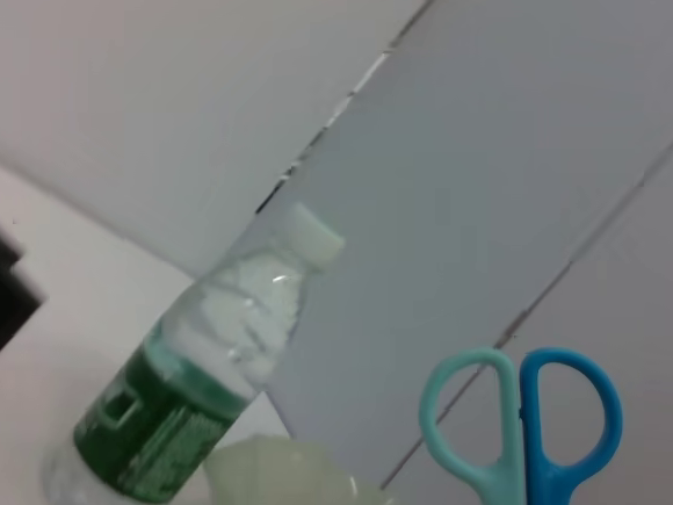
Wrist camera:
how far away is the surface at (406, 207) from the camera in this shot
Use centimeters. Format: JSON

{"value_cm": 66.1}

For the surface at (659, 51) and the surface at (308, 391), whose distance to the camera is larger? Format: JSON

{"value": "surface at (308, 391)"}

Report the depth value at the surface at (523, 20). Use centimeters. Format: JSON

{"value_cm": 67.7}

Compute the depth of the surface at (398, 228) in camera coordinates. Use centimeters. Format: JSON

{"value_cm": 65.5}

